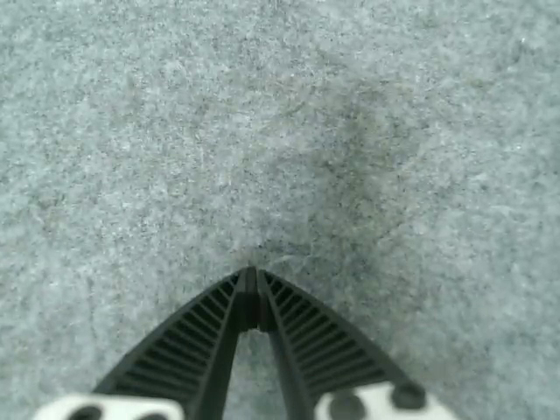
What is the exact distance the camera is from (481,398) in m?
0.145

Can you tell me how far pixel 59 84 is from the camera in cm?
15.2

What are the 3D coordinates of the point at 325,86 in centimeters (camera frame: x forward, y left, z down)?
(15.4, -2.0, -4.6)

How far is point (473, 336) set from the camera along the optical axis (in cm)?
14.6

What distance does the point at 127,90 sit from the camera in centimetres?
15.2

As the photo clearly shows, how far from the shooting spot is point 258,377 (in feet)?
0.475

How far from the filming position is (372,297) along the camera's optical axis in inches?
5.75

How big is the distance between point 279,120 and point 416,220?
0.064 meters

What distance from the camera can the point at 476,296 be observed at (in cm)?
14.7

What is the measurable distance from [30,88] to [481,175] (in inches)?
6.83

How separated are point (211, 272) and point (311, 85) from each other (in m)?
0.081

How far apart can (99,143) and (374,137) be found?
0.104 m

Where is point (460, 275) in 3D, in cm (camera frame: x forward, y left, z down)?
(14.8, -6.9, 2.5)

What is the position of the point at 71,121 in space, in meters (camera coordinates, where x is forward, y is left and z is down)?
(0.150, 0.076, -0.032)

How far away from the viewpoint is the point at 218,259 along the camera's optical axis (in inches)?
5.81

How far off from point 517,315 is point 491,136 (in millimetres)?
67

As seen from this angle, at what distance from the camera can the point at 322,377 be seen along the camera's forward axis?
0.275 ft

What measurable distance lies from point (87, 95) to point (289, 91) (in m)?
0.076
